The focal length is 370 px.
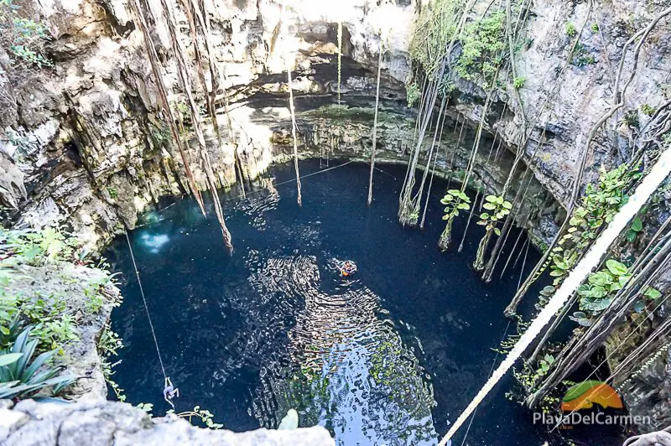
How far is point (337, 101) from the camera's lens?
34.5ft

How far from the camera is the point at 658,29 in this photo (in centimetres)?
458

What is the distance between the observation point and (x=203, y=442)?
1.62 m

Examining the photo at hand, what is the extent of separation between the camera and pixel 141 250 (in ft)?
25.9

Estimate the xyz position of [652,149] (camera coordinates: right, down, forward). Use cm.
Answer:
(375, -87, 437)

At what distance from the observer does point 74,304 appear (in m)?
2.93

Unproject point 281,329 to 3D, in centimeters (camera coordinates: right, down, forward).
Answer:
(-93, 183, 636)

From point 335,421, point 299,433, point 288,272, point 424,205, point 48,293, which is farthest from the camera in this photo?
point 424,205

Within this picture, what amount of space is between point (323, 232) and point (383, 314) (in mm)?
2450

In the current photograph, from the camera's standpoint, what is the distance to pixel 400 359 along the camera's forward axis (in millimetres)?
5988

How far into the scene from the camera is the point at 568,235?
16.1 feet

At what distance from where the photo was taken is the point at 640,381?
4.71 m

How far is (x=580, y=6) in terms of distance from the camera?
568cm

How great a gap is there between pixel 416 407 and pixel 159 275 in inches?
210

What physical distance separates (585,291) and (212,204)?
7.70 m

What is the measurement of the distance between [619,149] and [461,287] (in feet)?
11.0

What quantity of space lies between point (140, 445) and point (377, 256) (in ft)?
20.8

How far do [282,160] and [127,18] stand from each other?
485 cm

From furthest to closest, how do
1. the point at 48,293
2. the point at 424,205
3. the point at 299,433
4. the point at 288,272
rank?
the point at 424,205 → the point at 288,272 → the point at 48,293 → the point at 299,433

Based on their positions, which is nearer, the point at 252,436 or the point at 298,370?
the point at 252,436

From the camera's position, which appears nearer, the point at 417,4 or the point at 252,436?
the point at 252,436

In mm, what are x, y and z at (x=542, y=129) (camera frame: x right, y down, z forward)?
(3611, -1634, 6457)

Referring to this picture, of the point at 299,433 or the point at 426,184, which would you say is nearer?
the point at 299,433
